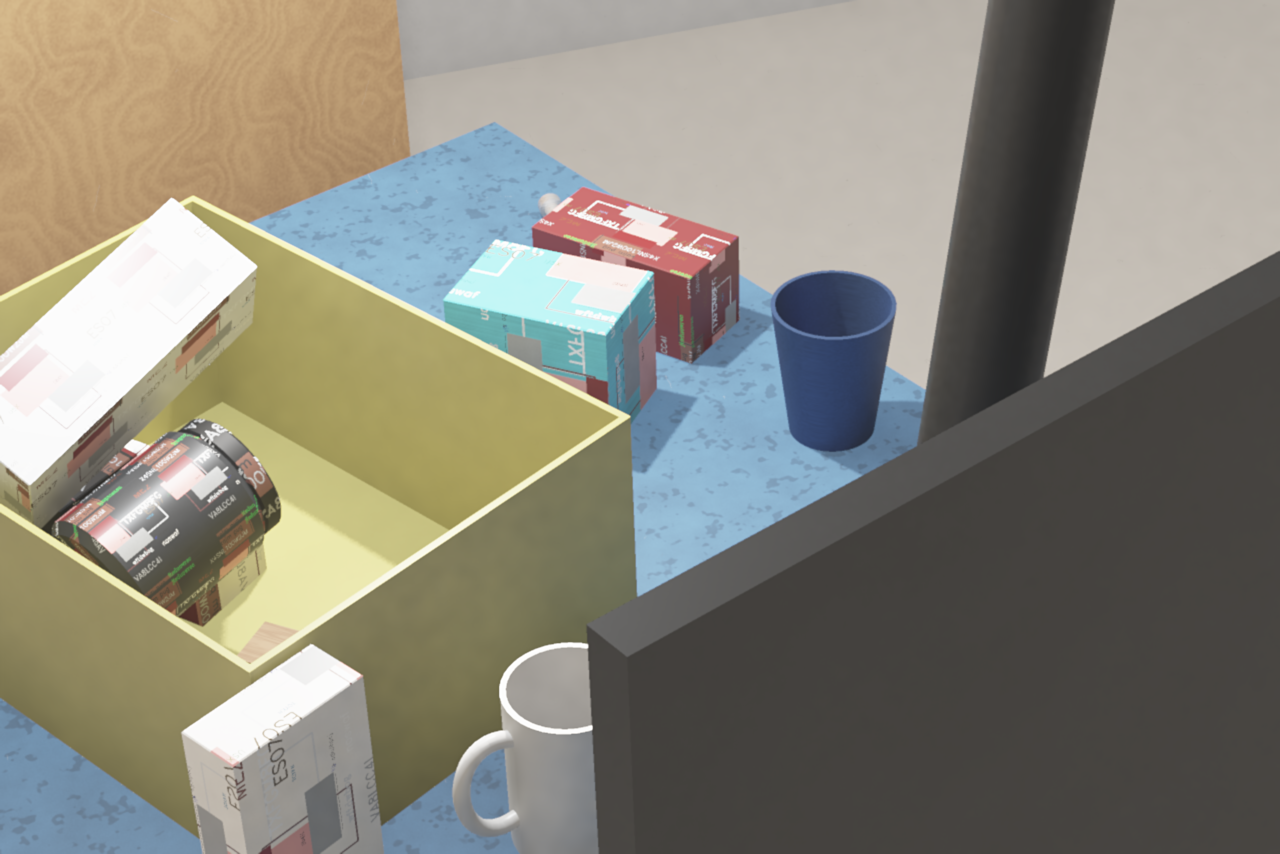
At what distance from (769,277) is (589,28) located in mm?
749

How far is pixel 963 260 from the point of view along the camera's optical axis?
1.304 m

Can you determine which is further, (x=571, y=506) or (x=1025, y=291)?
(x=571, y=506)

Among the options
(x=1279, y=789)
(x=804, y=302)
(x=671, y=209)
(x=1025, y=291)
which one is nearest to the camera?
(x=1279, y=789)

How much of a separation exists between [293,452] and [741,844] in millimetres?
1005

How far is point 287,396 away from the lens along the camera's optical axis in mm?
1836

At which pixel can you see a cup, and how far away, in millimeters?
[838, 366], 1783 millimeters

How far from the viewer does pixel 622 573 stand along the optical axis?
5.397 ft

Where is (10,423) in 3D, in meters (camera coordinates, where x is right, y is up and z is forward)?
(-0.367, 0.002, 1.558)

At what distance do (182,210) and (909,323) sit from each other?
6.977 ft

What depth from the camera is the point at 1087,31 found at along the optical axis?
4.011 ft

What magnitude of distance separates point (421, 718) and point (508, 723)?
87mm

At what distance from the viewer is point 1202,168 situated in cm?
397.0

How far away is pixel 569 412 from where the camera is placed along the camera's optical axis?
161.9cm

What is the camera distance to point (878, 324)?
1.830m

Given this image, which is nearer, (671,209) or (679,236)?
(679,236)

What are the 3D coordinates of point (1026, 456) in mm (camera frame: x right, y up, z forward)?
(130, -10, 894)

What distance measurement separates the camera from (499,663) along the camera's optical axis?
1.582 metres
